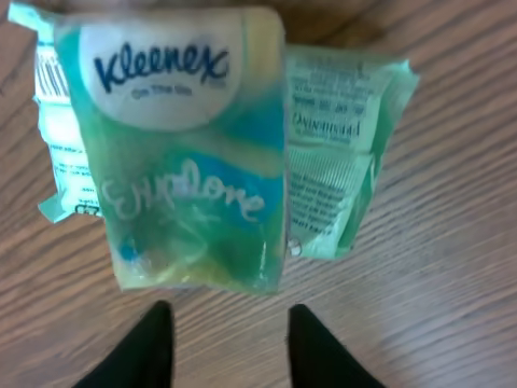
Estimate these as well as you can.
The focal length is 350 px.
Estimate the vertical offset, in the gripper's own frame, from the end-effector axis to the Kleenex tissue pack at (x=180, y=152). Answer in a sentence.
=> In the tool frame, the up-or-down offset from the tool line to the Kleenex tissue pack at (x=180, y=152) is 0.045 m up.
Can you see if the Kleenex tissue pack at (x=180, y=152) is left of the fingertips?
=> Yes.
Forward distance along the tool axis, fingertips to the Kleenex tissue pack at (x=180, y=152)? Answer in a sentence.
=> Only counting the approach direction, the Kleenex tissue pack at (x=180, y=152) is forward of the fingertip plane by 0.008 m.
